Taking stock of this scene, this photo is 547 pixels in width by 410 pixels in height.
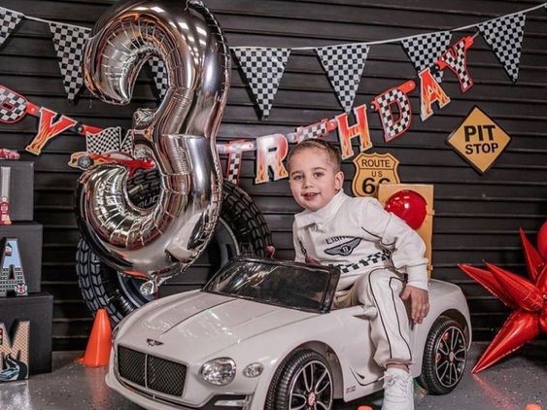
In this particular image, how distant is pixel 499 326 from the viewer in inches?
197

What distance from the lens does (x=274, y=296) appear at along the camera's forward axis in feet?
10.3

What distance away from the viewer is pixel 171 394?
2.72m

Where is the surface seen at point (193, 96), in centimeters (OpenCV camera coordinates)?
(-40, -54, 340)

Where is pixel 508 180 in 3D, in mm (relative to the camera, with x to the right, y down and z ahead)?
(1726, -182, 5018)

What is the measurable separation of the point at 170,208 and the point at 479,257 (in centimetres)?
262

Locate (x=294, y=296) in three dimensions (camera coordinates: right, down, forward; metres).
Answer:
(0.10, 0.41, 3.08)

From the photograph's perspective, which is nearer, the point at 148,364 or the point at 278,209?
the point at 148,364

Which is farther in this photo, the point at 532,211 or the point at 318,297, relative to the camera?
the point at 532,211

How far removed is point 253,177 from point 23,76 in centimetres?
159

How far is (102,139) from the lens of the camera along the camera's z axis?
434cm

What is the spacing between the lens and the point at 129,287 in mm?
4189

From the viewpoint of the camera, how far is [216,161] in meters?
3.48

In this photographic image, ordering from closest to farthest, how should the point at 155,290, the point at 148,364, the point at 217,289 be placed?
the point at 148,364 → the point at 217,289 → the point at 155,290

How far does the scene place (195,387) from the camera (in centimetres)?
264

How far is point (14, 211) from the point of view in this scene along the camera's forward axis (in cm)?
365

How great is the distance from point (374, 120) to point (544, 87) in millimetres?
1359

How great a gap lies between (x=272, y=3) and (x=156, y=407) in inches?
113

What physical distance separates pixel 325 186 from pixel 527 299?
138 cm

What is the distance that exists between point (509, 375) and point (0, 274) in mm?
2829

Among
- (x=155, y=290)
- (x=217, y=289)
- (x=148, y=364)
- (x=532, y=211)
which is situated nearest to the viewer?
(x=148, y=364)

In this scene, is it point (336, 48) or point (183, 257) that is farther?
point (336, 48)

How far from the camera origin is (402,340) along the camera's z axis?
304 centimetres
